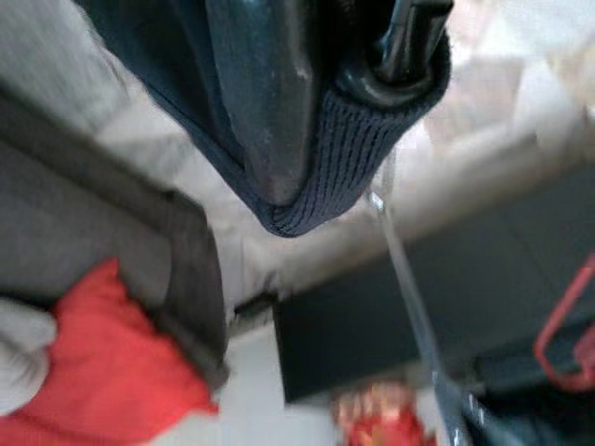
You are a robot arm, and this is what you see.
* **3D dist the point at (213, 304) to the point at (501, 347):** 71.4 cm
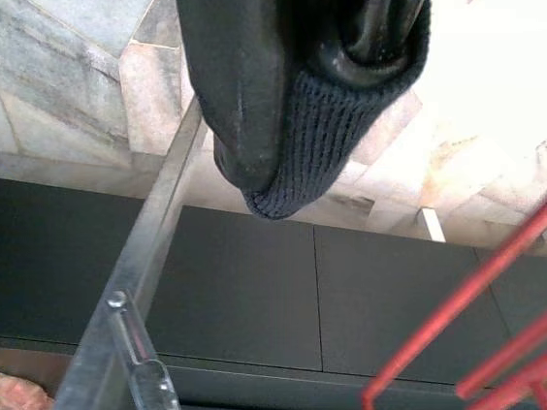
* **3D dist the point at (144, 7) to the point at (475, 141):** 75.4 cm
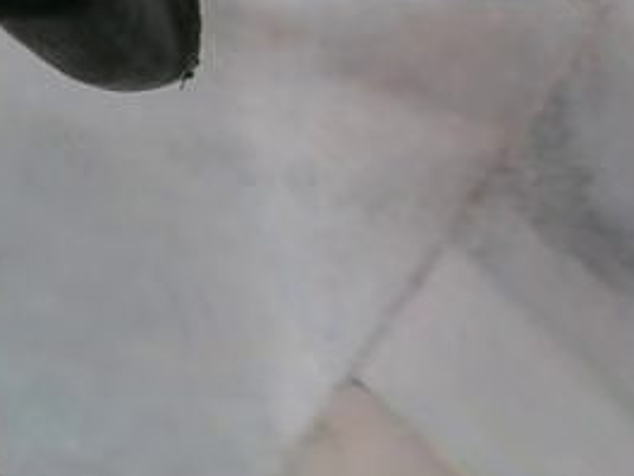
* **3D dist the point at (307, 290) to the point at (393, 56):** 16.2 cm
